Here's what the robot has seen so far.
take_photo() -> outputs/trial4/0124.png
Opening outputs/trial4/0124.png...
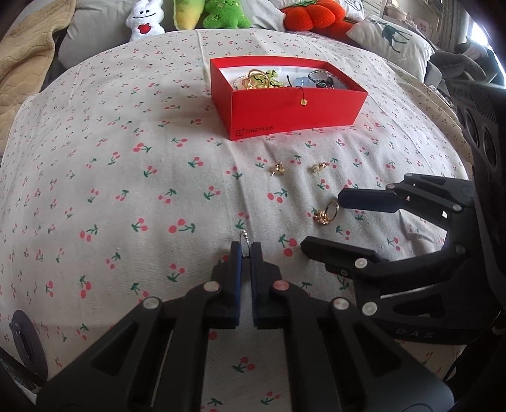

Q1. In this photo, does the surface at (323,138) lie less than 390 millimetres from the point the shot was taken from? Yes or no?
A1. Yes

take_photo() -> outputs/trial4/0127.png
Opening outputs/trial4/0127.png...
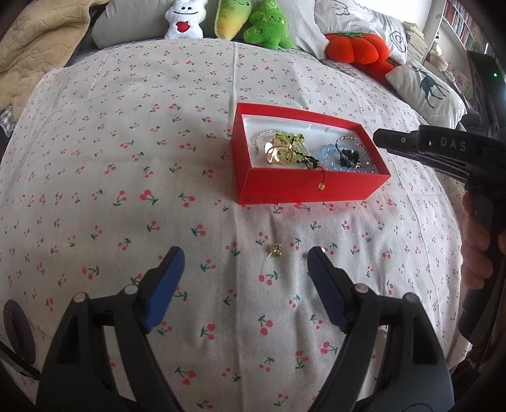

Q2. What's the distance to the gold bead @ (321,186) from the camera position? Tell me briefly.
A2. Depth: 164 millimetres.

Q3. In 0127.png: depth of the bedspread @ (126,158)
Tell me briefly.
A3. Estimated at 183 millimetres.

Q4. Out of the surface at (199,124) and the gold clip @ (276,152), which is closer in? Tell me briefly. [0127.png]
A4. It's the gold clip @ (276,152).

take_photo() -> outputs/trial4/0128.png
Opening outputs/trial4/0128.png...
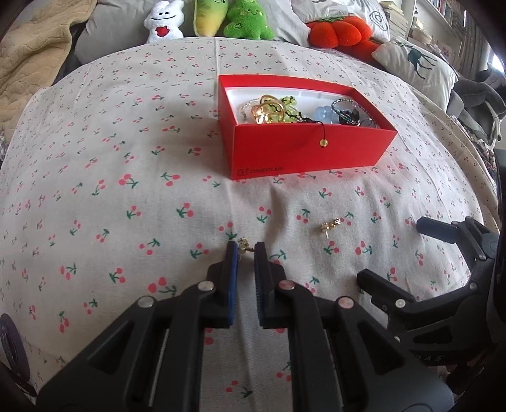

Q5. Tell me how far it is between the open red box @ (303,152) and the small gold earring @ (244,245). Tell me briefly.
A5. Somewhere around 88 millimetres.

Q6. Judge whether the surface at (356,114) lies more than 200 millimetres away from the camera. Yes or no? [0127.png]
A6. Yes

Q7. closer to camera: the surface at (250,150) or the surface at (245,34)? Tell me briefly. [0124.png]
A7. The surface at (250,150).

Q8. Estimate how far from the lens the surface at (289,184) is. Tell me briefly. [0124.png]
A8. 160 millimetres, roughly.

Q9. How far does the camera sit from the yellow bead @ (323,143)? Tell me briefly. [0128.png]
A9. Looks like 136 millimetres.

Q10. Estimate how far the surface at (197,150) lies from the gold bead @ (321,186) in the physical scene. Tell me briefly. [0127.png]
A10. approx 135 millimetres

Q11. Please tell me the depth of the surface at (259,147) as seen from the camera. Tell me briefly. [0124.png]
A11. About 181 millimetres from the camera.

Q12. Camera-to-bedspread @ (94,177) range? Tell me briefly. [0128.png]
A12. Maybe 138 millimetres.

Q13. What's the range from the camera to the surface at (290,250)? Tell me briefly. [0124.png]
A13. Close to 126 millimetres.

